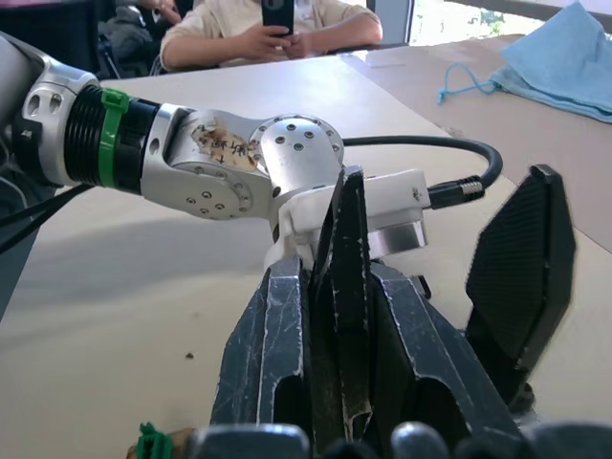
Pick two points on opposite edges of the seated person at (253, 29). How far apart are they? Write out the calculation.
Actual size: about 61.2 cm
Opposite edges: (164, 37), (377, 18)
Size in pixels = sqrt((377 - 164)^2 + (37 - 18)^2) = 214 px
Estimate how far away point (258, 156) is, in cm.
21.9
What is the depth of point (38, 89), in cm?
19.6
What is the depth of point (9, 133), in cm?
19.9
